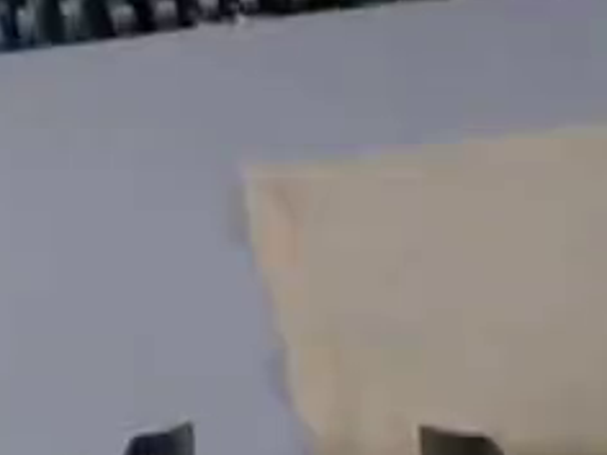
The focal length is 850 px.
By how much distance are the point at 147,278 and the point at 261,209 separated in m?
0.075

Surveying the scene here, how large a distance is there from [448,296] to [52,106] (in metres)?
0.326

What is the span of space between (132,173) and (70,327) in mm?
137

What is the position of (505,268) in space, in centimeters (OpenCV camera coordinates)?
(9.1, 1.9, 39.0)

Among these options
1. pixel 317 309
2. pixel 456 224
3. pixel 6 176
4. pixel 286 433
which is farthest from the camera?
pixel 6 176

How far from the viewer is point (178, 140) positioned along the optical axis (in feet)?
1.699

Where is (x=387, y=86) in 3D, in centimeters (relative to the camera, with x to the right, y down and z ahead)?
(5.4, -9.3, 56.4)

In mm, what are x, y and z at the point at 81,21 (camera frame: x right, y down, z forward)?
(-363, -335, 1370)

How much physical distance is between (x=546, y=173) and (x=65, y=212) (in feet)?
0.850

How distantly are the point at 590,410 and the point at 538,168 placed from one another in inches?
7.08

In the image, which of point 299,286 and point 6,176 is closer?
point 299,286

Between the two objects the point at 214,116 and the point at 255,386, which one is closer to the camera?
the point at 255,386

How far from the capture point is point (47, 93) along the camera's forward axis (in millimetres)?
592

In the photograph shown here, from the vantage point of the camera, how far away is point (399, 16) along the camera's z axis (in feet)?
2.188

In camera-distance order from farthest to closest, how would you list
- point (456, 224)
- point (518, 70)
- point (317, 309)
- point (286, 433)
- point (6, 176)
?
point (518, 70) → point (6, 176) → point (456, 224) → point (317, 309) → point (286, 433)

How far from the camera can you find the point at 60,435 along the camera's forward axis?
31.8 centimetres

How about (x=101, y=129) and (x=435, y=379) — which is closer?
(x=435, y=379)

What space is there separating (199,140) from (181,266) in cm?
12.9

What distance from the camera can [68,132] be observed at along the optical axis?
53.9 centimetres

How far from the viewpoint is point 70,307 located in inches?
15.21

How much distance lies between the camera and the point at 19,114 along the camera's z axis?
566mm

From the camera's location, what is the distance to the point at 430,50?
0.616 meters

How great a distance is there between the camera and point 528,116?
0.516 metres
